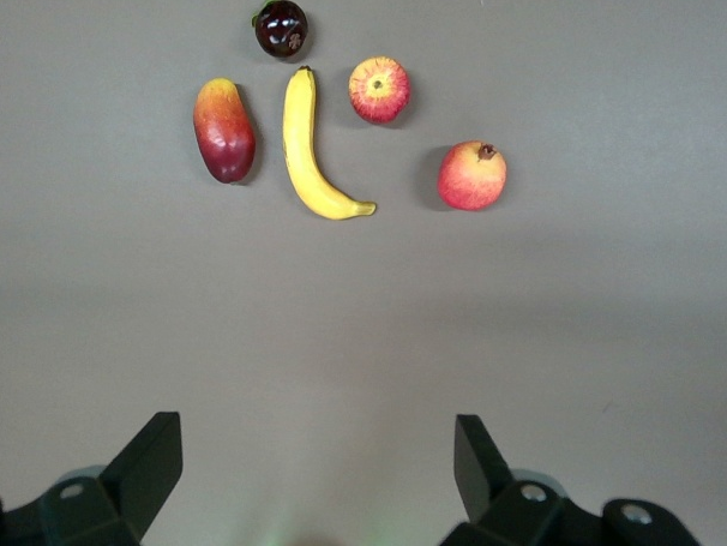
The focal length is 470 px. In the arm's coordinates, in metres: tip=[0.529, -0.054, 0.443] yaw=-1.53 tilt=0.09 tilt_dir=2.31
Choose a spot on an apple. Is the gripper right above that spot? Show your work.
Apple: at (379, 88)
Where the gripper would land: (363, 260)
Offset right in the image ≈ 0.024 m
Offset up in the image ≈ 0.200 m
Image right, in the arm's axes = (cos(yaw), sin(yaw)) = (cos(-1.53), sin(-1.53)) = (0.041, -0.999)
Image up, in the arm's axes = (-sin(yaw), cos(yaw)) = (0.999, 0.041)
Move = offset right × image right + offset up × image up = 0.024 × (0.041, -0.999) + 0.200 × (0.999, 0.041) = (0.201, -0.016) m
New position = tip + move = (0.529, -0.054) + (0.201, -0.016) = (0.730, -0.070) m
Length of the move = √(0.201² + (-0.016)²) = 0.202 m
Lined up (within 0.02 m)? 0.202 ≥ 0.02, so no
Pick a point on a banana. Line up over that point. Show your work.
Banana: at (310, 150)
Where the gripper would land: (363, 260)
Offset right in the image ≈ -0.060 m
Offset up in the image ≈ 0.139 m
Image right, in the arm's axes = (cos(yaw), sin(yaw)) = (cos(-1.53), sin(-1.53)) = (0.041, -0.999)
Image up, in the arm's axes = (-sin(yaw), cos(yaw)) = (0.999, 0.041)
Move = offset right × image right + offset up × image up = -0.060 × (0.041, -0.999) + 0.139 × (0.999, 0.041) = (0.136, 0.066) m
New position = tip + move = (0.529, -0.054) + (0.136, 0.066) = (0.665, 0.012) m
Length of the move = √(0.136² + 0.066²) = 0.151 m
Lined up to begin with (within 0.02 m)? 0.151 ≥ 0.02, so no
